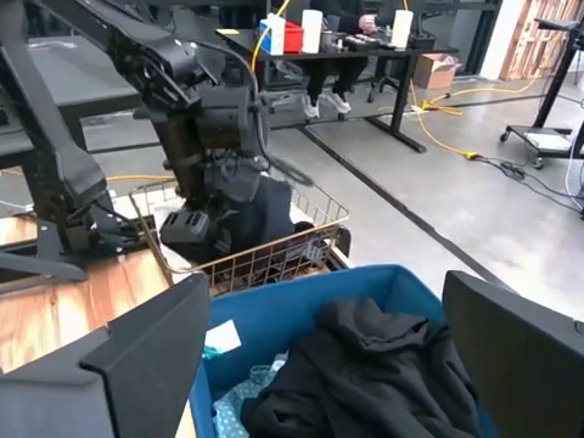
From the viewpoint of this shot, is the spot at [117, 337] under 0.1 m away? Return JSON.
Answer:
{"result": true}
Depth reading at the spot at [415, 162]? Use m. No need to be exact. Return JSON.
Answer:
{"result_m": 3.02}
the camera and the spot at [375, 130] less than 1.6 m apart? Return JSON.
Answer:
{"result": false}
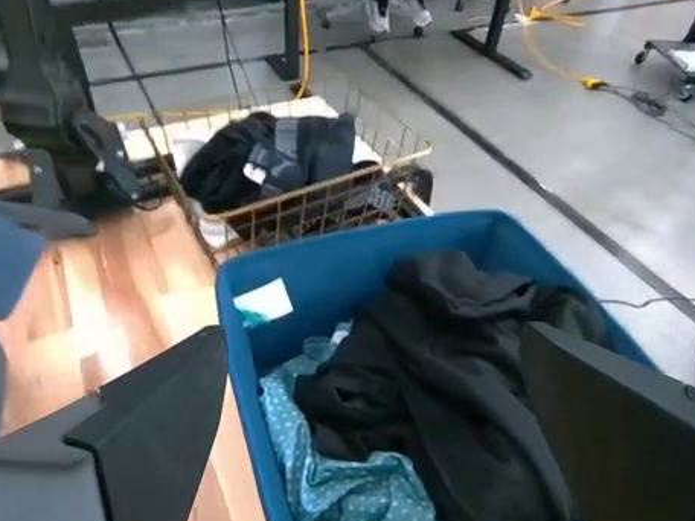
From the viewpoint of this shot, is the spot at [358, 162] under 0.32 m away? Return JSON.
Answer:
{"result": false}
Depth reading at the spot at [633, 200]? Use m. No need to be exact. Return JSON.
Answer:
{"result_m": 2.20}
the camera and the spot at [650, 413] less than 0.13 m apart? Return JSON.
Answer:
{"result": true}
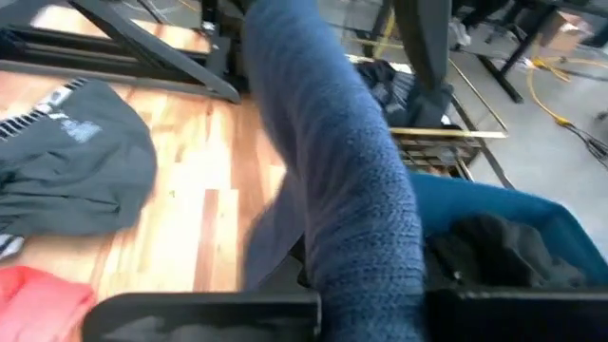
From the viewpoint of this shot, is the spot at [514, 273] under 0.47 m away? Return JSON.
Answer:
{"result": true}
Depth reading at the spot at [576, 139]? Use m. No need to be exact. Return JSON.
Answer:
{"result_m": 2.53}
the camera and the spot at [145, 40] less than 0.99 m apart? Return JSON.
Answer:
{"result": true}
